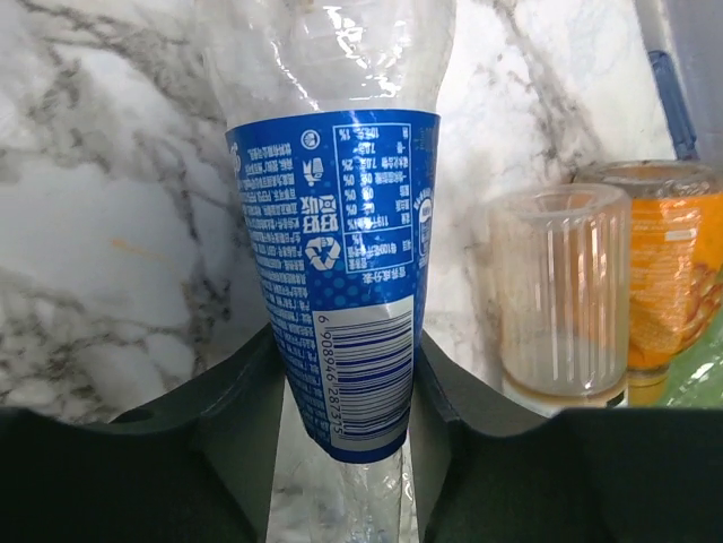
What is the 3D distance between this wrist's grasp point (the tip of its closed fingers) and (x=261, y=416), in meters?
0.045

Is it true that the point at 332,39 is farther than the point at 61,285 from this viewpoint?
No

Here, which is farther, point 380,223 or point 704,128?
point 704,128

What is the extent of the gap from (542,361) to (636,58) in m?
0.176

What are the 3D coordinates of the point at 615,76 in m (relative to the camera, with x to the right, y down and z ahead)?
(0.129, -0.103, 0.226)

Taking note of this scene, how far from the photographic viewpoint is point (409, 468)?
200 mm

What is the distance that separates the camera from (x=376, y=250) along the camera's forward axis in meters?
0.097

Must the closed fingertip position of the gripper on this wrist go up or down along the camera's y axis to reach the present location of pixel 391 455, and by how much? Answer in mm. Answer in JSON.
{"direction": "down", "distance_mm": 31}

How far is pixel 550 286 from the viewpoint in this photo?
0.163 meters

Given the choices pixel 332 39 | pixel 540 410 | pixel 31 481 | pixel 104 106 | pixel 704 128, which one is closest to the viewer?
pixel 31 481

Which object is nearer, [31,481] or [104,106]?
[31,481]

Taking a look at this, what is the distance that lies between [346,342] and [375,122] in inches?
1.92

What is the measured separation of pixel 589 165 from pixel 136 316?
209mm

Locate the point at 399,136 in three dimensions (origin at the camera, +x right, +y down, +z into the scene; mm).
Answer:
(7, -29, 91)

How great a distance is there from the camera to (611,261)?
0.161m

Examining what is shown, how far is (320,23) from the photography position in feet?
0.279

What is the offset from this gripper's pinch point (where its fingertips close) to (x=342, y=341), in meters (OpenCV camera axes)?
(0.002, -0.004, -0.046)

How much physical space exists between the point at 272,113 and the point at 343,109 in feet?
0.047

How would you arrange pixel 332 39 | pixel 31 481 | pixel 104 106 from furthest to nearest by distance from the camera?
pixel 104 106, pixel 332 39, pixel 31 481

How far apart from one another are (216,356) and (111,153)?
68 millimetres

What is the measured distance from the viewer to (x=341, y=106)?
8.6cm

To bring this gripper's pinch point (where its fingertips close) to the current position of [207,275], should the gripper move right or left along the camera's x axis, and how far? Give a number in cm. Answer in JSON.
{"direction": "left", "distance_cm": 4.2}

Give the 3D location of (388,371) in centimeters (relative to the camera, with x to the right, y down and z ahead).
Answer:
(0.6, 2.3, 10.9)

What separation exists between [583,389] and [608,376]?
0.012m

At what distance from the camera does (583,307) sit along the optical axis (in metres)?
0.165

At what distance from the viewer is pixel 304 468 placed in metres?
0.171

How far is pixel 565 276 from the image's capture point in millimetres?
160
